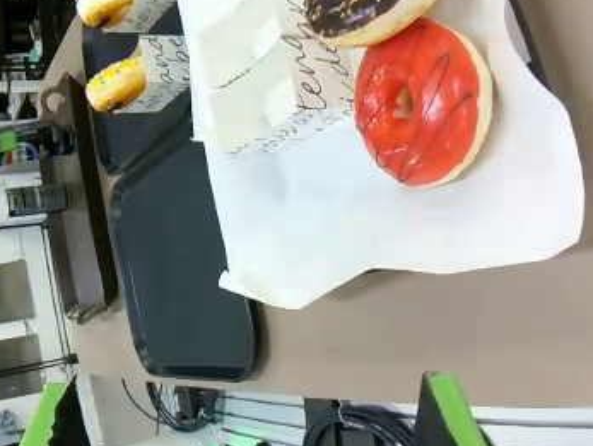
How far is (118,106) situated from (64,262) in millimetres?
587

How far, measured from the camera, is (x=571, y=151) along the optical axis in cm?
25.9

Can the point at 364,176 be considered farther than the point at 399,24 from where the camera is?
Yes

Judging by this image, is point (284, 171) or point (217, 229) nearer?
point (284, 171)

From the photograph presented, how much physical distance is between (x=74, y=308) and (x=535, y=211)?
971 millimetres

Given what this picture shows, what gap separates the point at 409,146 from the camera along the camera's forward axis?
1.114 ft

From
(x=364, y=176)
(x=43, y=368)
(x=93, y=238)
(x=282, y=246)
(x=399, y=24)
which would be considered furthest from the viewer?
(x=43, y=368)

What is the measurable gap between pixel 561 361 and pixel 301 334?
0.248 metres

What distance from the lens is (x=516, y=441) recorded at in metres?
0.497

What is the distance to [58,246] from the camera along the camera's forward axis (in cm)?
111.7

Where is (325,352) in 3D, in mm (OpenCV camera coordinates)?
(24, 105, 493)

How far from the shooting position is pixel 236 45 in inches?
17.53

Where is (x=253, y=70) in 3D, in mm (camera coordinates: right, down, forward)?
(-29, -108, 431)

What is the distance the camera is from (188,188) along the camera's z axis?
656mm

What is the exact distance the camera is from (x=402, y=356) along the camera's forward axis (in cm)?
42.2

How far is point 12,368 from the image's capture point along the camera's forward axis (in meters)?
3.951

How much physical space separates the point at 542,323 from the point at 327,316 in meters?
0.198

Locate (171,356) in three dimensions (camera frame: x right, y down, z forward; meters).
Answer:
(-0.155, 0.168, 0.752)

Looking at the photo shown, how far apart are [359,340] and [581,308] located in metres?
0.191

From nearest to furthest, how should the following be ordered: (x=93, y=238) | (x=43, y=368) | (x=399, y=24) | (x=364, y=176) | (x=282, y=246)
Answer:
(x=399, y=24) → (x=364, y=176) → (x=282, y=246) → (x=93, y=238) → (x=43, y=368)

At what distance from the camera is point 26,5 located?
3181 millimetres

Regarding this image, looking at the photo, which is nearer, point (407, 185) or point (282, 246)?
point (407, 185)

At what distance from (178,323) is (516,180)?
0.506 m
